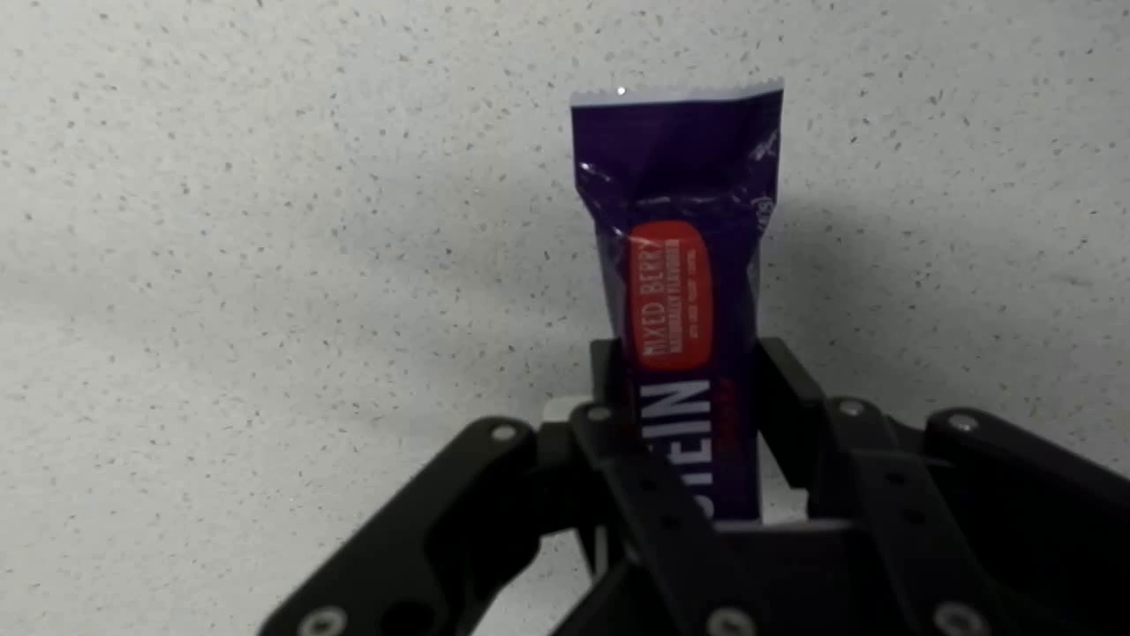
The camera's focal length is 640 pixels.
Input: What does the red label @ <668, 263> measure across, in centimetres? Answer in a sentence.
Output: From the image, the width of the red label @ <668, 263> is estimated at 1.9 centimetres.
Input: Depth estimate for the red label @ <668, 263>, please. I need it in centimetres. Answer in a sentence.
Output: Looking through the camera, the red label @ <668, 263> is about 14.7 centimetres away.
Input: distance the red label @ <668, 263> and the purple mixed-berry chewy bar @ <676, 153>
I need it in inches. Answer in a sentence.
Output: The distance from the red label @ <668, 263> to the purple mixed-berry chewy bar @ <676, 153> is 1.0 inches.
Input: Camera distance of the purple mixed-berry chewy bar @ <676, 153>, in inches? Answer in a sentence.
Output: In this image, the depth of the purple mixed-berry chewy bar @ <676, 153> is roughly 5.6 inches.
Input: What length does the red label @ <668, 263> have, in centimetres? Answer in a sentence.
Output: The object referred to as the red label @ <668, 263> is roughly 3.5 centimetres long.
